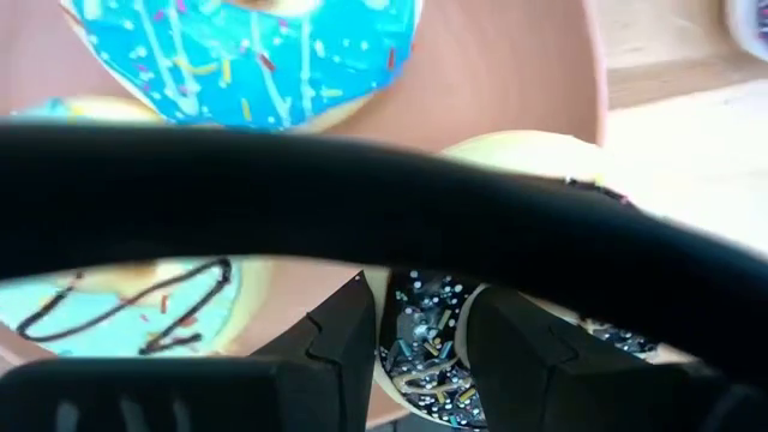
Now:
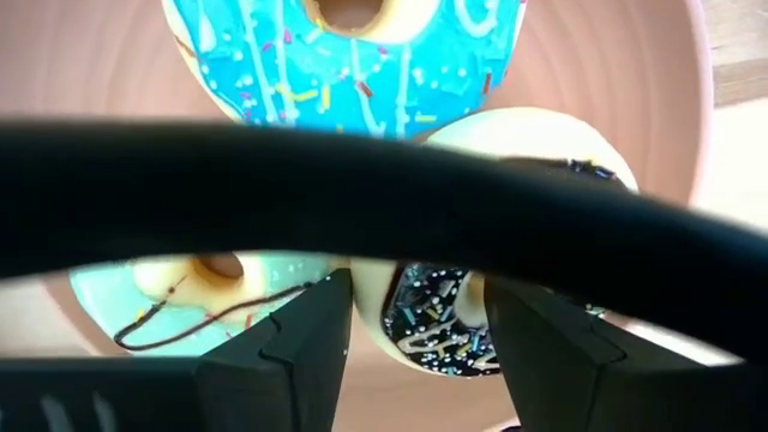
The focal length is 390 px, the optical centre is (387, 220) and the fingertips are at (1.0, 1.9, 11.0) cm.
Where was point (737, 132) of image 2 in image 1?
[650, 128]
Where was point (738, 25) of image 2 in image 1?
[650, 28]
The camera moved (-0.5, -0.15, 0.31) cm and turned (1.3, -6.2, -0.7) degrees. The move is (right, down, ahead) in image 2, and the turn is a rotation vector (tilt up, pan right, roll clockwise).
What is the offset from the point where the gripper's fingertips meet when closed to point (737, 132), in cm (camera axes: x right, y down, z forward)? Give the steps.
In image 1: (650, 128)
Lens distortion: small, but the parallax is too slight for a reliable depth
Depth ≈ 12.4 cm
Right of the camera ≈ 11.3 cm
Down from the camera ≈ -2.8 cm
Offset = (right, down, depth) - fingertips = (11.3, -2.8, 12.4) - (1.0, 1.9, 11.0) = (10.3, -4.7, 1.4) cm
Would the fingertips close on that exact spot? no
